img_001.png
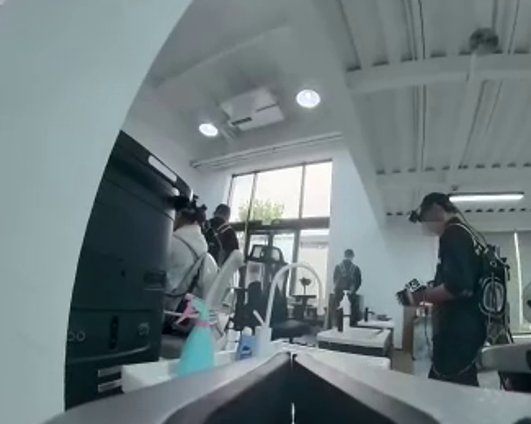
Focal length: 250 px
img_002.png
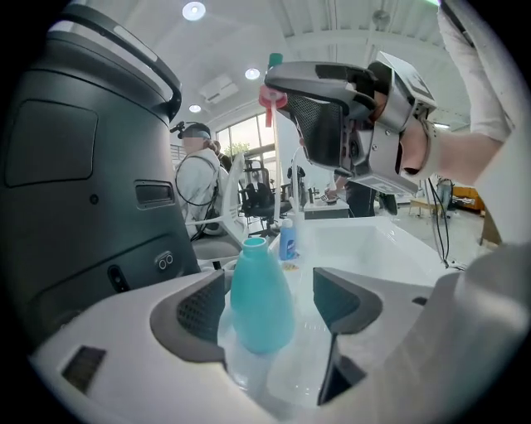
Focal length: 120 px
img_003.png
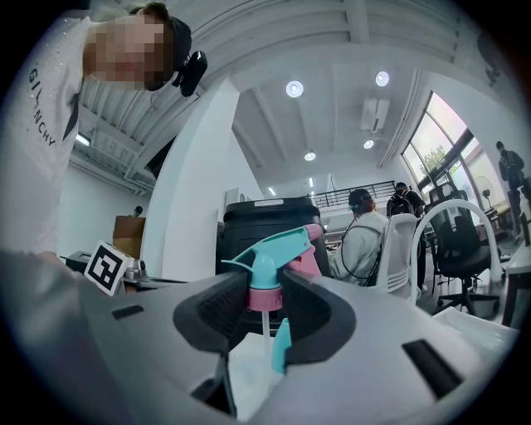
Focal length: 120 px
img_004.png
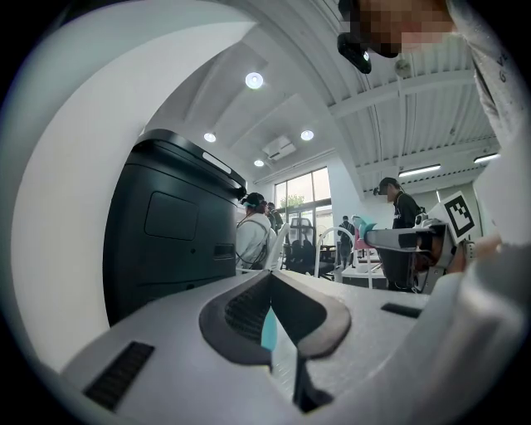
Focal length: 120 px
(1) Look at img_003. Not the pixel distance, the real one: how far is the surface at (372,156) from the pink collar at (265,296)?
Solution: Approximately 704 centimeters.
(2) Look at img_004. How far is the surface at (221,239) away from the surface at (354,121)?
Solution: Approximately 246 centimeters.
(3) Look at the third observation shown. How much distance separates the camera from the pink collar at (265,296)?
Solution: Approximately 9 centimeters.
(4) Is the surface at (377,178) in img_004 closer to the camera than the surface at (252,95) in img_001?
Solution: Yes.
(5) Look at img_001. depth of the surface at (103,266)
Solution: Approximately 54 centimeters.
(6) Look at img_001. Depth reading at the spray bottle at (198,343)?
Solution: Approximately 51 centimeters.
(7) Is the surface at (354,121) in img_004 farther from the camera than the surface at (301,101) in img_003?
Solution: No.
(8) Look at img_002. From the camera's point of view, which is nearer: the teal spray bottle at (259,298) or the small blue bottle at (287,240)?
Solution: The teal spray bottle.
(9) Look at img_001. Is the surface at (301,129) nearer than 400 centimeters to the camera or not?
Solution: No.
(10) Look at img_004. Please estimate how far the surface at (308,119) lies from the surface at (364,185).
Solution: Approximately 290 centimeters.
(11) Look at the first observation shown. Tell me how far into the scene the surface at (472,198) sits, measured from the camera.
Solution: Approximately 296 centimeters.
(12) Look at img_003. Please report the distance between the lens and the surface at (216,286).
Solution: Approximately 7 centimeters.
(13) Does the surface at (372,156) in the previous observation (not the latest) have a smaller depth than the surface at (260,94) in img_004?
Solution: No.
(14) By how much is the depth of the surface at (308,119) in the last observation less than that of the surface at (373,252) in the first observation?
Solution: 100 centimeters.
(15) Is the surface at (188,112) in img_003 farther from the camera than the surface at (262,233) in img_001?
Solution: No.
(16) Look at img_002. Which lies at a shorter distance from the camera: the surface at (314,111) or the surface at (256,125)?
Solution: The surface at (314,111).
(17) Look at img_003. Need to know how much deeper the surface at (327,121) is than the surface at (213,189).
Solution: Approximately 305 centimeters.
